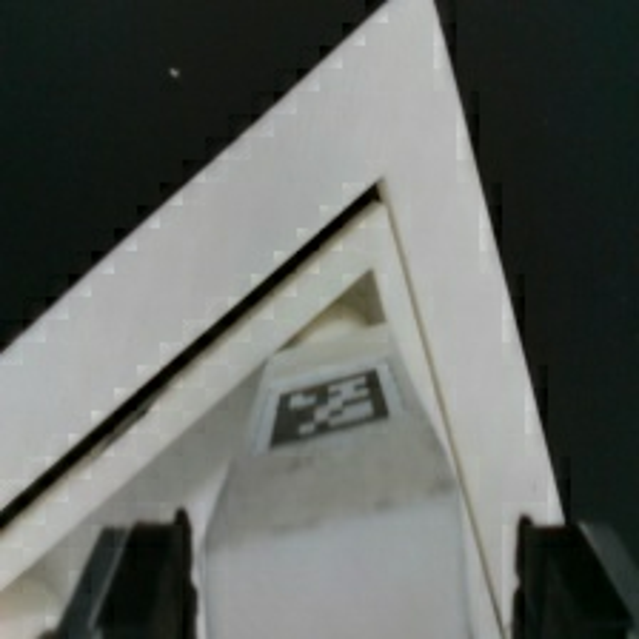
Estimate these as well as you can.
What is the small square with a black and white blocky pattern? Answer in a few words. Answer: A fiducial marker tag
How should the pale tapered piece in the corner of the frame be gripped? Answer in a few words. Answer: Gently, by its two opposite sides
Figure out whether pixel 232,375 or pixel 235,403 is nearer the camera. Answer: Pixel 232,375
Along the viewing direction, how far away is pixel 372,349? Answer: 101 mm
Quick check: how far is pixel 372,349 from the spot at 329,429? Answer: 29 mm
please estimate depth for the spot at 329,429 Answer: 74 mm
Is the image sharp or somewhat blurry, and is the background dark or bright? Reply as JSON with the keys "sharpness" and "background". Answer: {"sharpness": "somewhat blurry", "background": "dark"}
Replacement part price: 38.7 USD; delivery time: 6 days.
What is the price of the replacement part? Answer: The replacement part costs 38.7 USD.
